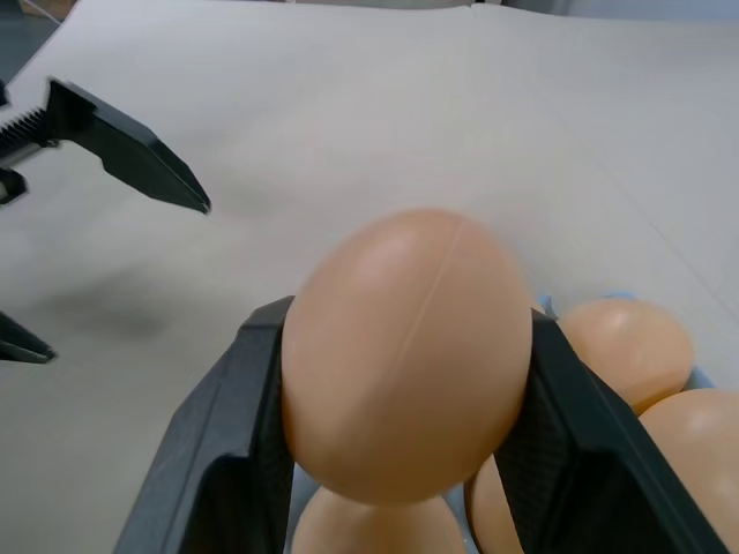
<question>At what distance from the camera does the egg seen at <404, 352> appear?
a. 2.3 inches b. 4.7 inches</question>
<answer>a. 2.3 inches</answer>
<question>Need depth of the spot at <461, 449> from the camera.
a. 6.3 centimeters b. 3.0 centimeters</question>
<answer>a. 6.3 centimeters</answer>
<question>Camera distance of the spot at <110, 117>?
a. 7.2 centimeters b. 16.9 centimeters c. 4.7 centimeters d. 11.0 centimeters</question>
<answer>b. 16.9 centimeters</answer>
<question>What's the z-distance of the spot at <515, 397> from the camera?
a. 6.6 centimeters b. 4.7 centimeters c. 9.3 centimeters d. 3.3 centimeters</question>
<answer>a. 6.6 centimeters</answer>
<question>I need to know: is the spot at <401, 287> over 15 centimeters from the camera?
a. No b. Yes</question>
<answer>a. No</answer>
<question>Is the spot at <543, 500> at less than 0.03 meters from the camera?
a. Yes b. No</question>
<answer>b. No</answer>
